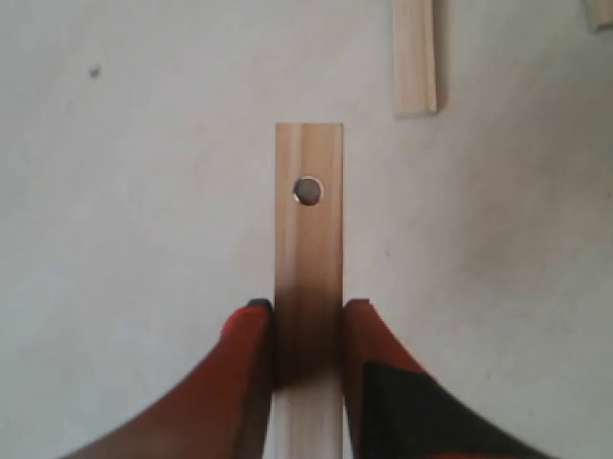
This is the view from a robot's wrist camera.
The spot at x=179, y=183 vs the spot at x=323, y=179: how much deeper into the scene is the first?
~0.130m
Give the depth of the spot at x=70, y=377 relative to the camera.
~0.232m
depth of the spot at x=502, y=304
~0.189m
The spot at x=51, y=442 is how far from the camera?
~0.230m
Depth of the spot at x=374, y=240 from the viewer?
~0.205m
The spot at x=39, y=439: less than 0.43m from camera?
yes
